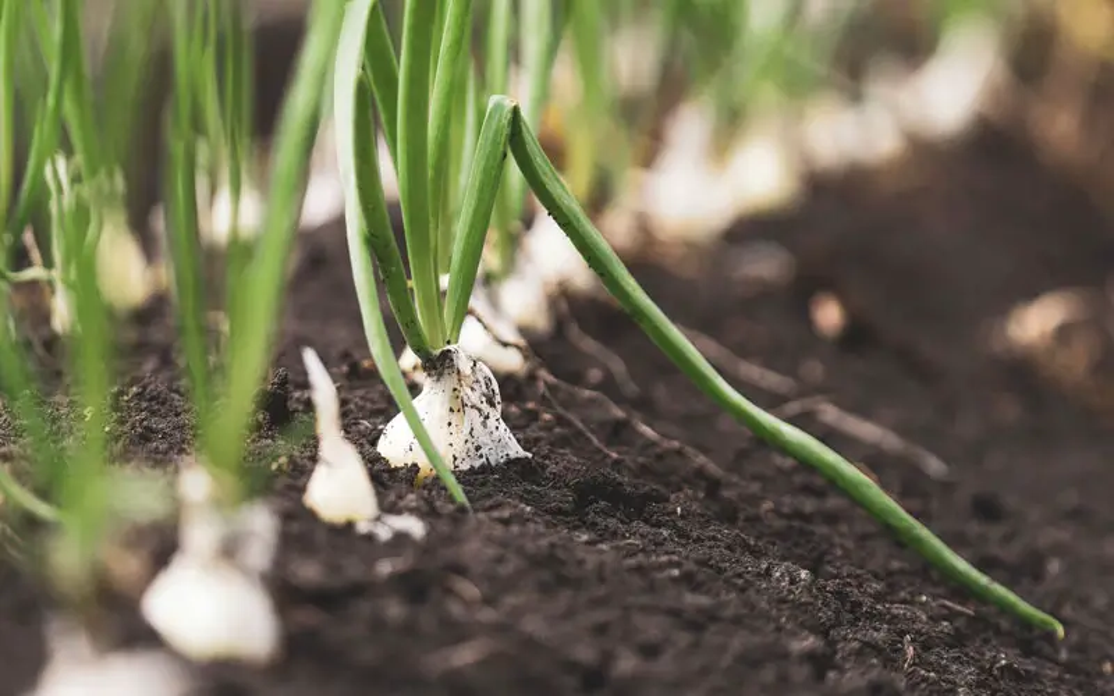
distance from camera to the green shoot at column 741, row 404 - 39.6 centimetres.
